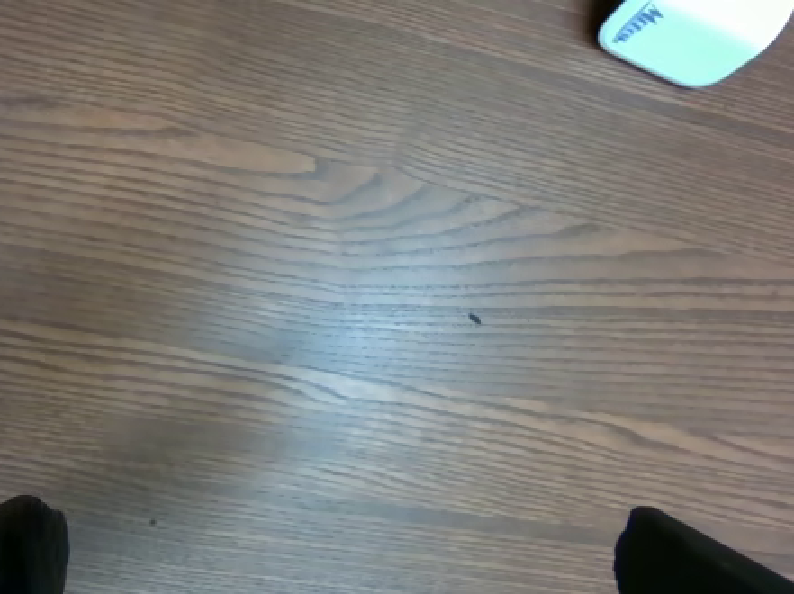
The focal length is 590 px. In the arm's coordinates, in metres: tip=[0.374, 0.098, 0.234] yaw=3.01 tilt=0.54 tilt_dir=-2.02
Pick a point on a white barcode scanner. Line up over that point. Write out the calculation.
White barcode scanner: pixel (686, 38)
Where the gripper would land: (255, 406)
Offset right in the picture ≈ 0.248 m
Offset up in the picture ≈ 0.218 m
Picture right, in the arm's axes = (cos(yaw), sin(yaw)) = (cos(3.01), sin(3.01)) = (-0.991, 0.131)
Picture up, in the arm's axes = (-sin(yaw), cos(yaw)) = (-0.131, -0.991)
Move = offset right × picture right + offset up × picture up = 0.248 × (-0.991, 0.131) + 0.218 × (-0.131, -0.991) = (-0.274, -0.184) m
Target = tip + move = (0.374, 0.098) + (-0.274, -0.184) = (0.100, -0.086) m
Length of the move = √((-0.274)² + (-0.184)²) = 0.330 m
Lined up before moving (within 0.02 m)? 0.330 ≥ 0.02, so no
